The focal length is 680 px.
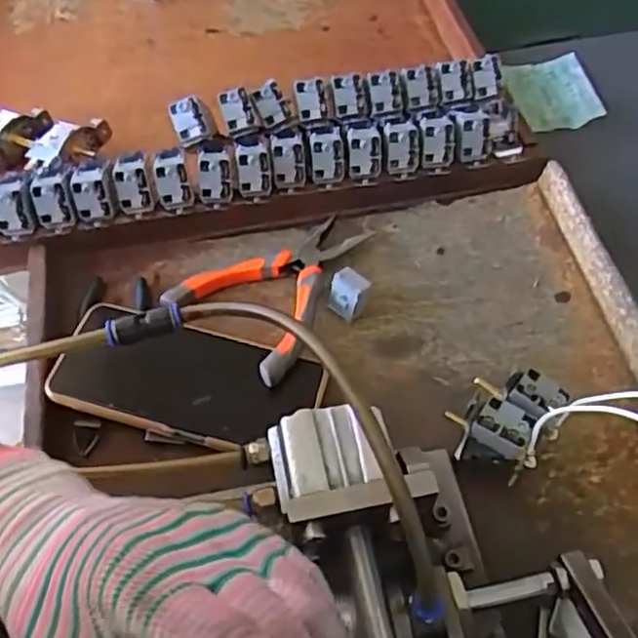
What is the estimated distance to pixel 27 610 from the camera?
0.227 m

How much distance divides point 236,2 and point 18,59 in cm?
22.0

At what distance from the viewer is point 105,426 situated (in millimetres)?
424

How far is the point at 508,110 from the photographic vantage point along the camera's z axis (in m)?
0.543

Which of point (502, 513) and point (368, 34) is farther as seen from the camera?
point (368, 34)

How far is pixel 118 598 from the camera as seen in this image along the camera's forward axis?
7.76 inches

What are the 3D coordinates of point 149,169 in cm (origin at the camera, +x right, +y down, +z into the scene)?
(-11.9, -10.5, 47.9)

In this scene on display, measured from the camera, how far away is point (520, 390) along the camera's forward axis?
15.06 inches

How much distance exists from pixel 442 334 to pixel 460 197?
13.1 centimetres

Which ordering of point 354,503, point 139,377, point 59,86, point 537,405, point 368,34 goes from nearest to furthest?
point 354,503, point 537,405, point 139,377, point 59,86, point 368,34

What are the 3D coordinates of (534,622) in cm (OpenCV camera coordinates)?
(11.7, 16.5, 37.0)

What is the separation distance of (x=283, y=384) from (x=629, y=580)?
229mm

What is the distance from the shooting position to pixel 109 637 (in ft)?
0.685

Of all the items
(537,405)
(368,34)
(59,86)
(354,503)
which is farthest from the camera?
(368,34)

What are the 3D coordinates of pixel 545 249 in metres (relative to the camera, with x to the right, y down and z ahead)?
(0.170, -0.052, 0.510)

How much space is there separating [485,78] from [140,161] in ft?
0.901

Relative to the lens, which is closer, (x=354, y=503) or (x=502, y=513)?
(x=354, y=503)

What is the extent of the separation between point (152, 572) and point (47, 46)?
0.597m

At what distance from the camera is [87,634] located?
0.210 m

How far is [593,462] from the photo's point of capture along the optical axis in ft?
1.374

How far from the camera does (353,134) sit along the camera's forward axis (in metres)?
0.498

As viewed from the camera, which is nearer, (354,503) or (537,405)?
(354,503)

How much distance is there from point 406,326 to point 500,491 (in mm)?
128
